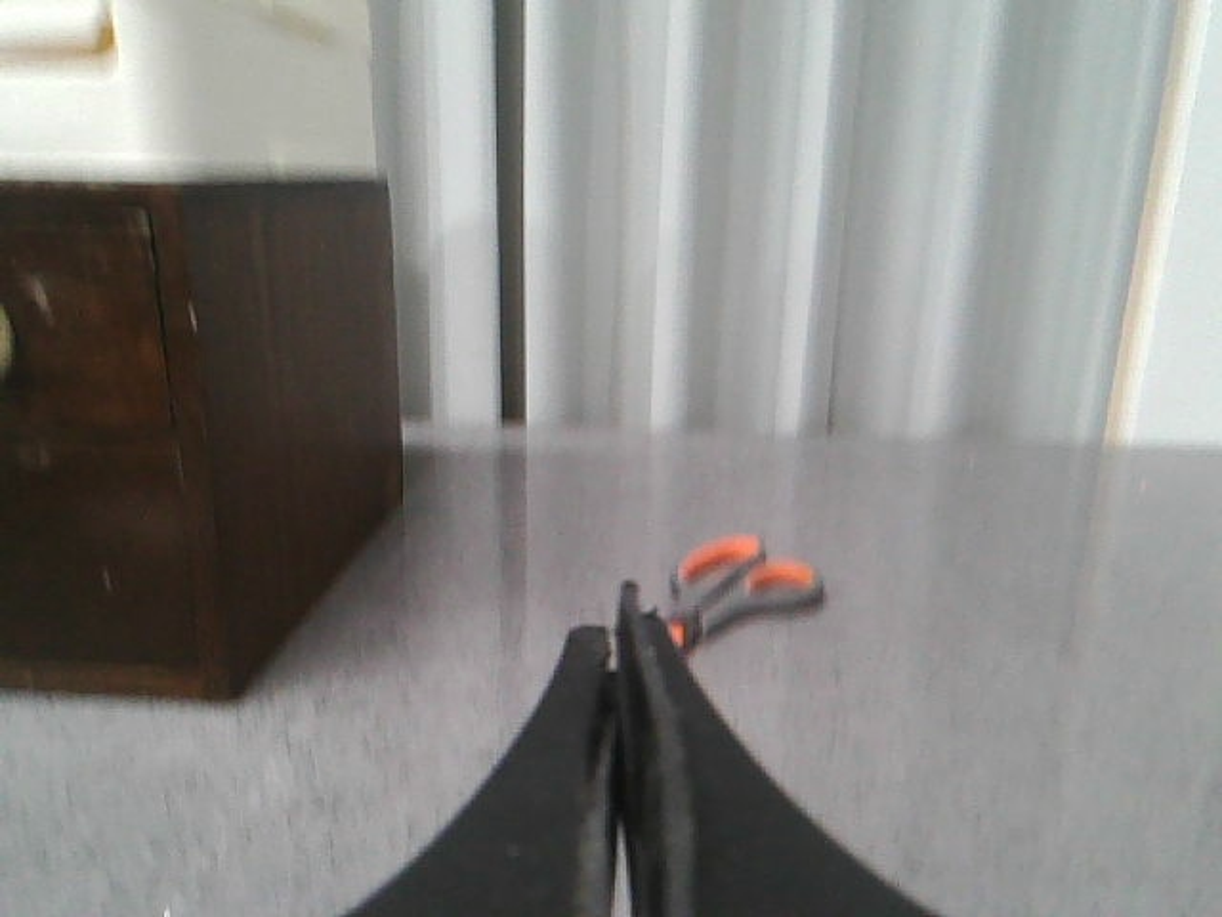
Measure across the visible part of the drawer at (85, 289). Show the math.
True span: about 8.4 cm
Opposite edges: (85, 211), (85, 428)
Span in pixels = 428 - 211 = 217 px
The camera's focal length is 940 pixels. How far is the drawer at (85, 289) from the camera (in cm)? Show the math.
Distance = focal length * true span / span in pixels = 940 * 8.4 / 217 = 36.4 cm
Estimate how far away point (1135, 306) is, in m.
0.768
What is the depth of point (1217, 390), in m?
0.774
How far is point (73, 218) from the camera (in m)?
0.344
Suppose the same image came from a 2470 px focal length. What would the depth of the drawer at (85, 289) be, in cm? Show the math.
Distance = focal length * true span / span in pixels = 2470 * 8.4 / 217 = 95.6 cm
